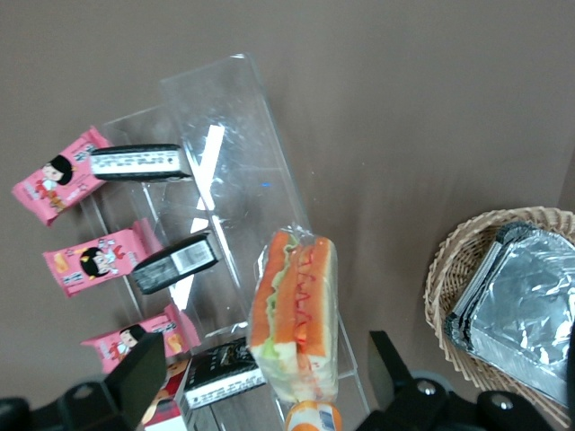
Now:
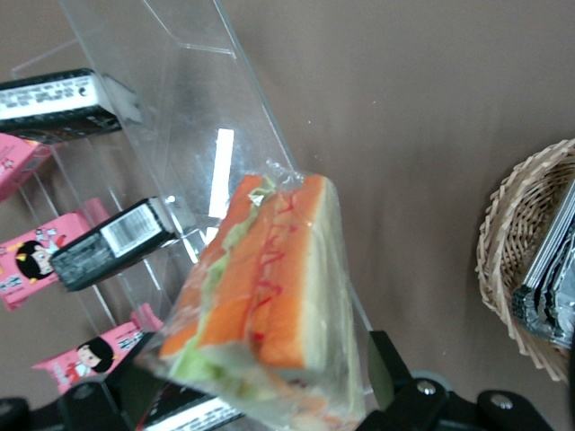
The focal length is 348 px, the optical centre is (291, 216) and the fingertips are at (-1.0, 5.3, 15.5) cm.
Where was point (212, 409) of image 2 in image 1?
[243, 379]
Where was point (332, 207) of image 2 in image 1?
[334, 262]
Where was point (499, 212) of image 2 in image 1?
[444, 258]
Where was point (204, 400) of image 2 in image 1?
[245, 371]
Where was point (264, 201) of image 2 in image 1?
[292, 254]
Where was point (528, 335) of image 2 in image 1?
[453, 347]
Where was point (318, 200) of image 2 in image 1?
[326, 260]
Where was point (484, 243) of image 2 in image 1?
[431, 278]
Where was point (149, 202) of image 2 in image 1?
[207, 239]
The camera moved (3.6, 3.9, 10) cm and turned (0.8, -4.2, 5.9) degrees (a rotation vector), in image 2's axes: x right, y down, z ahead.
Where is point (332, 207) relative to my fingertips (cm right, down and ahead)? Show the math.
Same point in image 1: (334, 262)
Lens distortion: small
With the camera's turn undone = (334, 262) rotated by (-0.8, 4.2, -5.9) degrees = (365, 261)
Parallax in y = 261 − 207 = 54 px
Pixels from centre = 261 − 216 = 45 px
Depth = (focal length × move down − pixels from centre × move ahead) ÷ parallax = (348 × 3.9 − 45 × 10) ÷ 54 = (1357.2 − 450) ÷ 54 = 907.2 ÷ 54 = 16.8 cm
Right of the camera = (x − centre x) × depth ÷ focal length = (332 − 291) × 16.8 ÷ 348 = 2.0 cm
Down from the camera = (y − centre y) × depth ÷ focal length = (207 − 216) × 16.8 ÷ 348 = -0.4 cm
Offset = (right, down, depth) − fingertips = (2.0, -0.4, 16.8) − (-1.0, 5.3, 15.5) = (3.0, -5.7, 1.3) cm
Between the fingers? no
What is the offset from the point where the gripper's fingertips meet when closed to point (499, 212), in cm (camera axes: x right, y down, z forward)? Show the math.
Same point in image 1: (444, 258)
Lens distortion: small
With the camera's turn undone = (444, 258) rotated by (-0.8, 4.2, -5.9) degrees = (480, 247)
Parallax in y = 247 − 212 = 35 px
Pixels from centre = 247 − 216 = 31 px
Depth = (focal length × move down − pixels from centre × move ahead) ÷ parallax = (348 × 3.9 − 31 × 10) ÷ 35 = (1357.2 − 310) ÷ 35 = 1047.2 ÷ 35 = 29.9 cm
Right of the camera ≈ 18.1 cm
Down from the camera ≈ -0.3 cm
Offset = (right, down, depth) − fingertips = (18.1, -0.3, 29.9) − (-1.0, 5.3, 15.5) = (19.1, -5.6, 14.4) cm
Between the fingers? no
